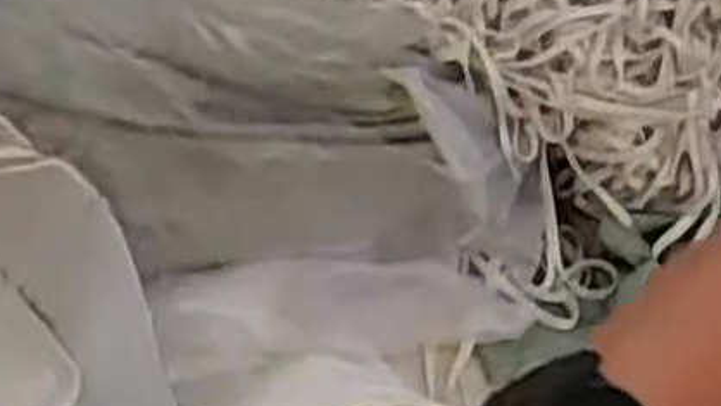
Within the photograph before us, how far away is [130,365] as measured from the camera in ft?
2.590

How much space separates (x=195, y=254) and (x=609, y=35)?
0.326 meters

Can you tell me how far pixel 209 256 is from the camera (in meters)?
0.862

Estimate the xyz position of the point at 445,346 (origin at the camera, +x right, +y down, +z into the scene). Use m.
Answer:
(0.060, 0.100, 0.904)

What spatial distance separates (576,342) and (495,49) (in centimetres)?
21.7

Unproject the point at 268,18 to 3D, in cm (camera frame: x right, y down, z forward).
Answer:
(-5.6, -11.3, 80.7)

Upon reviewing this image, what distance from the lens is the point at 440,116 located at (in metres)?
0.856

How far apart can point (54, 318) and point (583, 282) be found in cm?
37.4

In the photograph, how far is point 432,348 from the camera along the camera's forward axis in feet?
2.968

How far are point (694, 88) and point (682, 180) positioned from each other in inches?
2.72

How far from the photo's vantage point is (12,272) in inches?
31.67

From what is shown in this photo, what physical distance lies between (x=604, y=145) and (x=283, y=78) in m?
0.240

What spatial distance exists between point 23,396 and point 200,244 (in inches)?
5.98

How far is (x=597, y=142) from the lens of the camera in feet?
3.003

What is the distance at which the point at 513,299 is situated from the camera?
3.027 ft

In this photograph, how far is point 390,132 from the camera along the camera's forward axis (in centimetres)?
86.3

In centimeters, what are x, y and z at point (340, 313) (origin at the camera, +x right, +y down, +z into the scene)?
(-1.4, 7.8, 90.8)

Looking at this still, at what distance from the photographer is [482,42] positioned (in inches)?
35.84
